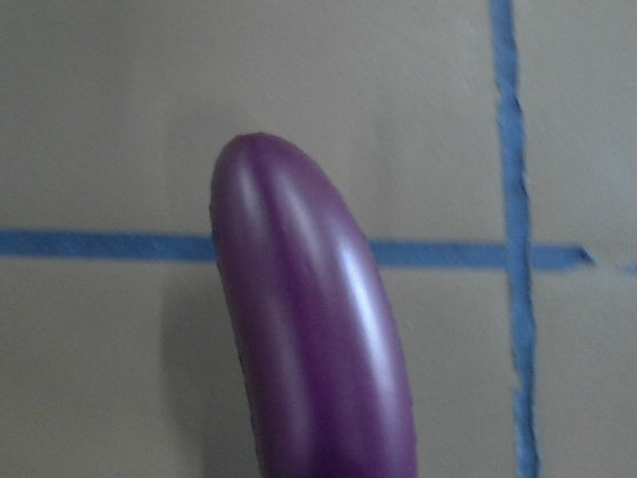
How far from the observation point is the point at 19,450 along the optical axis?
17.8 cm

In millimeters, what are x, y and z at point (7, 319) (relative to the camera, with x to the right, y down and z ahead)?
(-109, 28, 181)

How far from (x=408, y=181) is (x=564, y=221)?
0.200 feet

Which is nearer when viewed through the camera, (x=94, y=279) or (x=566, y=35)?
(x=94, y=279)

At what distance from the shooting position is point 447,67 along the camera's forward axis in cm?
20.3

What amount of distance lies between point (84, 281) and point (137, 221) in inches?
1.10

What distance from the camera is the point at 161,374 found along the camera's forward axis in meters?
0.184

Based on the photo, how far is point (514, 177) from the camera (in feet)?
0.656

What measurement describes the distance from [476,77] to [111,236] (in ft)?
0.482

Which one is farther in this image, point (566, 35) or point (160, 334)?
point (566, 35)

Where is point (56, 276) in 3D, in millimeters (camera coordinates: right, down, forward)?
(-93, 13, 184)

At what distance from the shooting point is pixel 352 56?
20.0 cm

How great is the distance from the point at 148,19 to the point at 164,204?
6.9cm

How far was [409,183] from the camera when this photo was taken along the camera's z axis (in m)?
0.197

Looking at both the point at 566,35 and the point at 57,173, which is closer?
the point at 57,173

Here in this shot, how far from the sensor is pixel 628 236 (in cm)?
20.2

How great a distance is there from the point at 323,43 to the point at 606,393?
6.56 inches

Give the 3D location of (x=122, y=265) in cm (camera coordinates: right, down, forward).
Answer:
(-7.0, 0.9, 18.6)

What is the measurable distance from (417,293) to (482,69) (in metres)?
0.088

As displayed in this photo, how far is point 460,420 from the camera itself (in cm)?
19.0

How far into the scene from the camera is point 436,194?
197 mm
